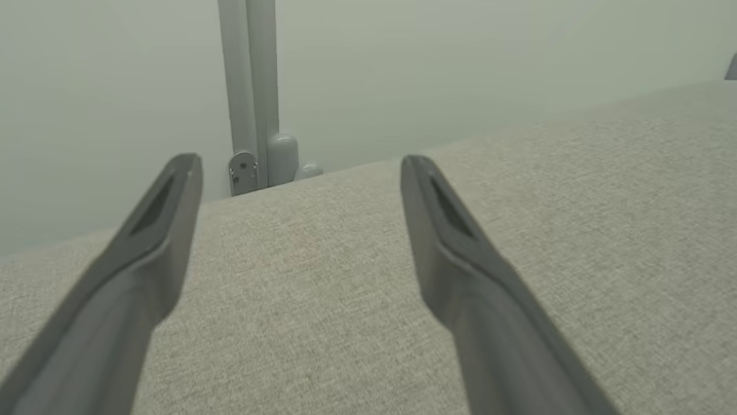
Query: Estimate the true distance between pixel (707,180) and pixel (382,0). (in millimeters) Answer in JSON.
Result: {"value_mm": 398}
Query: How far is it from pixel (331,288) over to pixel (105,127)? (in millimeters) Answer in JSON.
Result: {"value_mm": 391}
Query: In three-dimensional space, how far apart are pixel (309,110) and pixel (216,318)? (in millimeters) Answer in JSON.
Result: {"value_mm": 451}
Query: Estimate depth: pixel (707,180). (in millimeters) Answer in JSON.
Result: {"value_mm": 349}
